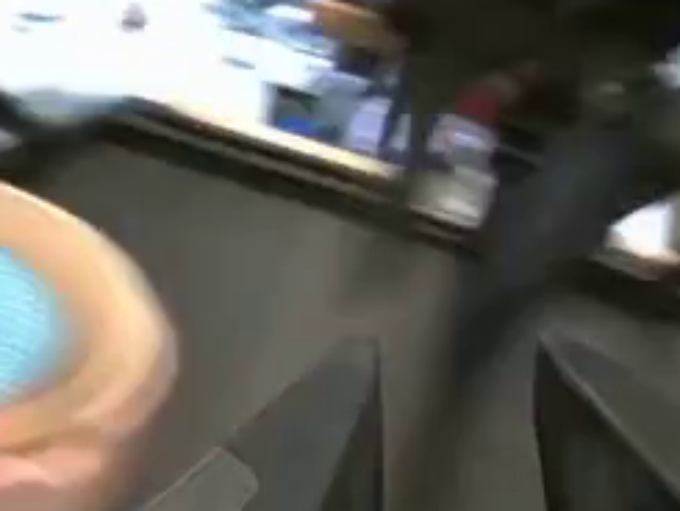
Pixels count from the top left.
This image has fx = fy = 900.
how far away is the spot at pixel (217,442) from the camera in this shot about 0.451 m
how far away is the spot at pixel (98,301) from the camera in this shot about 0.350 m
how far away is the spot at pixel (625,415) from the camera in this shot about 0.082 m
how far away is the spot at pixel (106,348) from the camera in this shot about 0.322 m
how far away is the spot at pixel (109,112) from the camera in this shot about 0.845 m
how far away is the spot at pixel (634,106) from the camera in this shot about 0.232 m
